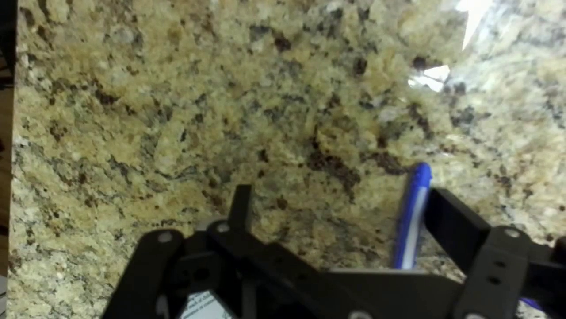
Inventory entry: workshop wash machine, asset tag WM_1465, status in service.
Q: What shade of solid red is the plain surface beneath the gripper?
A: The surface isn't solid red; it is speckled in beige, brown and dark tones.
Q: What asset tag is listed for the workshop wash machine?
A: The listed asset tag is WM_1465.
Q: Tell me the distance from the camera to pixel <304, 132>.
A: 16.2 centimetres
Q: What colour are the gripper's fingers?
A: The gripper's fingers are black.
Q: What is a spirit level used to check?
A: A spirit level is used to check whether a surface is level or plumb.
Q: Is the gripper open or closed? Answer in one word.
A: Open
Q: How much distance separates the camera from the spot at <413, 217>?
A: 16.2 centimetres
